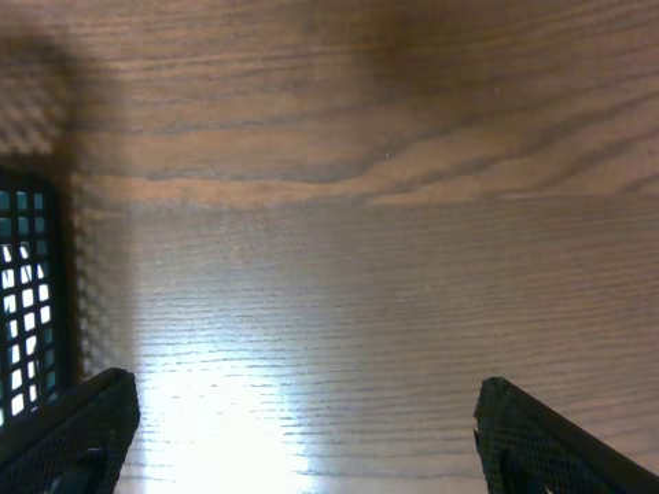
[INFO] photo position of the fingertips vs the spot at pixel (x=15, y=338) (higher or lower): lower
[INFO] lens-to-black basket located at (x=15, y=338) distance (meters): 0.209
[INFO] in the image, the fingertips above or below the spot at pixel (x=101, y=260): below
